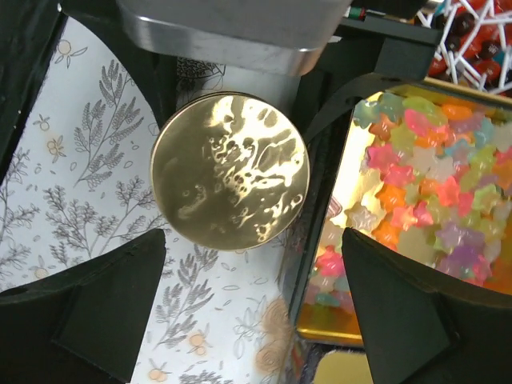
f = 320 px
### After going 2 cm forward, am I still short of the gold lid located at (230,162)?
yes

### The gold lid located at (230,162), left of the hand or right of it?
Pretty sure it's left.

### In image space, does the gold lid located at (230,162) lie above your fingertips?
Yes.

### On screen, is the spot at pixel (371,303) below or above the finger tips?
The spot at pixel (371,303) appears below the finger tips in the image.

